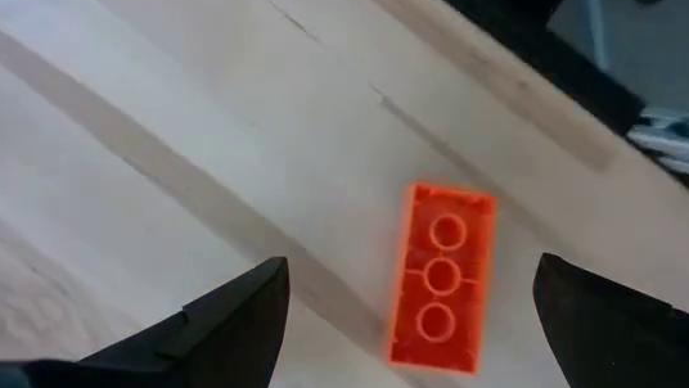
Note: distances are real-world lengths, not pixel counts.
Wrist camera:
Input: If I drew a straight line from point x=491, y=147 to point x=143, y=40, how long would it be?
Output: 15.5cm
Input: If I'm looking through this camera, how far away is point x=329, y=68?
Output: 18.2cm
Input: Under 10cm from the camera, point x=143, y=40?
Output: no
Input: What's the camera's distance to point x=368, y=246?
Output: 16.8cm
